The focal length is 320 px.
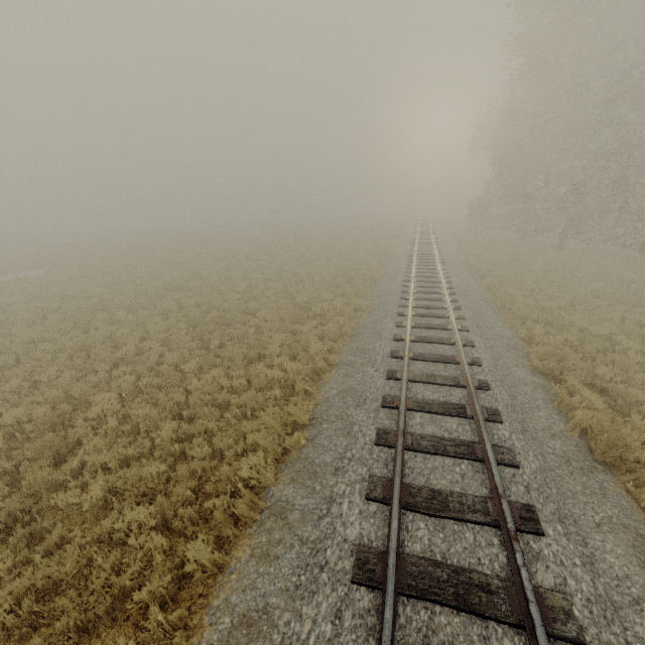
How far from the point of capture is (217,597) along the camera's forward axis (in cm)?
430

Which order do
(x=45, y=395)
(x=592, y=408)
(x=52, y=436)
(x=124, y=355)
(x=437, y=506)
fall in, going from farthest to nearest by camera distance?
(x=124, y=355) → (x=45, y=395) → (x=592, y=408) → (x=52, y=436) → (x=437, y=506)

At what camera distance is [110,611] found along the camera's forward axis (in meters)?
4.37

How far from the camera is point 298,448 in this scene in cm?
655

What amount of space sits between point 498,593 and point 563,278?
1948 centimetres

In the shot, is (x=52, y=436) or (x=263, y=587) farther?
(x=52, y=436)

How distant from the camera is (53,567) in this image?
4.80 metres

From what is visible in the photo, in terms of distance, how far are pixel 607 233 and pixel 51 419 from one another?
29078 millimetres

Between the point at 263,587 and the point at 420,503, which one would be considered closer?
the point at 263,587

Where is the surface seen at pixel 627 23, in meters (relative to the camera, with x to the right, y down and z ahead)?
(16.88, -16.55, 17.86)

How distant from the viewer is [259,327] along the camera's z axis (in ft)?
44.7

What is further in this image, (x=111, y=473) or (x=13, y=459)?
(x=13, y=459)

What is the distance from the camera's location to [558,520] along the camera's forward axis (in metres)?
4.73

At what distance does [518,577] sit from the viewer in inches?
156

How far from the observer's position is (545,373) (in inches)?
362

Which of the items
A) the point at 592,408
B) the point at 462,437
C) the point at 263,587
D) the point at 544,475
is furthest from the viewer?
the point at 592,408

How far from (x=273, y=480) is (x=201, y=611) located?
2.01 metres

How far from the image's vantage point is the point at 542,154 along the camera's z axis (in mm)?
24500

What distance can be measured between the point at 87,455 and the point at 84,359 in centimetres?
531

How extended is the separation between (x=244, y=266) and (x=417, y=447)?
68.6ft

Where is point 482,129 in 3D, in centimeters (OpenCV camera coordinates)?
(1330, -1606, 2684)

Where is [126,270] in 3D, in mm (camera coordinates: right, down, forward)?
(-14369, -3805, 23641)
